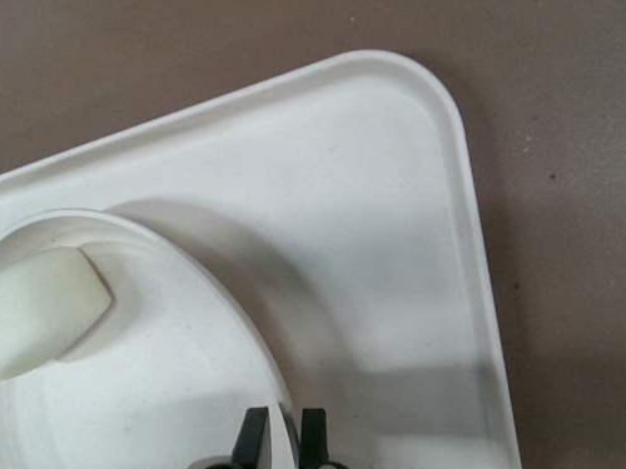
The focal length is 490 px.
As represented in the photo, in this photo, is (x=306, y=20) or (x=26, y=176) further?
(x=26, y=176)

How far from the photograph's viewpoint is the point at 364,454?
0.578 ft

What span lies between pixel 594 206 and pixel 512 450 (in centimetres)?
8.3

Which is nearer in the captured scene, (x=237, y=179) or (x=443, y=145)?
(x=443, y=145)

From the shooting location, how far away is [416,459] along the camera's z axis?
168 mm

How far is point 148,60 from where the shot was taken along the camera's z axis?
21.0 cm

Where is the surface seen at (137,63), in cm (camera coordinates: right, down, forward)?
(-7.6, -7.4, 21.2)

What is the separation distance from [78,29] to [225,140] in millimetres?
97

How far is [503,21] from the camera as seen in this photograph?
0.157 meters

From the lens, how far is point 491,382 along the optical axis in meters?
0.157

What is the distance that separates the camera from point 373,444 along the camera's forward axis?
0.175 meters

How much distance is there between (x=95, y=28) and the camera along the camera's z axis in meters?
0.220

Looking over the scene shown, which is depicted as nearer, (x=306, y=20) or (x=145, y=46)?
(x=306, y=20)

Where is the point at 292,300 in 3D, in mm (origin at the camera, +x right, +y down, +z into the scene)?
(-8, 26, 186)

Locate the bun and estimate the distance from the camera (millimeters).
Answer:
(31,309), 188 millimeters

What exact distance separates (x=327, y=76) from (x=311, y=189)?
4.0 cm

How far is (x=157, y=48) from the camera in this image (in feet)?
0.683

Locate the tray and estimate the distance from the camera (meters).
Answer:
(388, 208), 0.169 meters

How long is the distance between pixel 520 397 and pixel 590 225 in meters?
0.060
